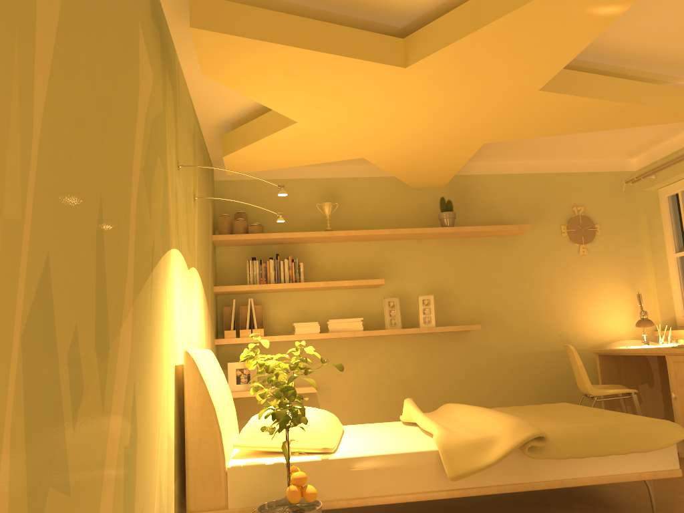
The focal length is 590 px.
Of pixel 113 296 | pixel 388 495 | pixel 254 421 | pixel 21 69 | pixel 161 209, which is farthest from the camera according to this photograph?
pixel 254 421

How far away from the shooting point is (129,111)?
1908 millimetres

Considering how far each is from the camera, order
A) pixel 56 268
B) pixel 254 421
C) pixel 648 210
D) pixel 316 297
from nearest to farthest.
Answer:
pixel 56 268, pixel 254 421, pixel 316 297, pixel 648 210

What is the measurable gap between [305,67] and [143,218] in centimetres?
114

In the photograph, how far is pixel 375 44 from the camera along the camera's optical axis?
9.04 feet

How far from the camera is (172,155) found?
2.75 m

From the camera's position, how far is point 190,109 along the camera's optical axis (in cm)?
350

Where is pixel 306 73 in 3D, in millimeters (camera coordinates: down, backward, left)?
(-866, -2810, 169)

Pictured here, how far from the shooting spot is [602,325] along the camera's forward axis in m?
5.16

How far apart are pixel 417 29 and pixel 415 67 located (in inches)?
10.6

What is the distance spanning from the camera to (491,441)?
2.68 meters

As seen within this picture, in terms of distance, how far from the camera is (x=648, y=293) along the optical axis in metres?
5.26

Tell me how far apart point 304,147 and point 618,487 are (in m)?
2.73

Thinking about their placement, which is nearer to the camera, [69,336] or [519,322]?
[69,336]

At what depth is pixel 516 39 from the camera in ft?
8.52

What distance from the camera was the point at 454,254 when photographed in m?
5.10

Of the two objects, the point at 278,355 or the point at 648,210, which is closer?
the point at 278,355

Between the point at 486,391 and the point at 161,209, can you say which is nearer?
the point at 161,209

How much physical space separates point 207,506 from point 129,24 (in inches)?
75.7

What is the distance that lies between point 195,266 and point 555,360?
323 centimetres

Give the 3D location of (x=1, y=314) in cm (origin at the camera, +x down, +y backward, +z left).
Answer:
(9, -94, 54)

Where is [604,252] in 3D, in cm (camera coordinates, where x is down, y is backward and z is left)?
(-3, -527, -234)

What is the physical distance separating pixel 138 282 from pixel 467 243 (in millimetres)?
3650
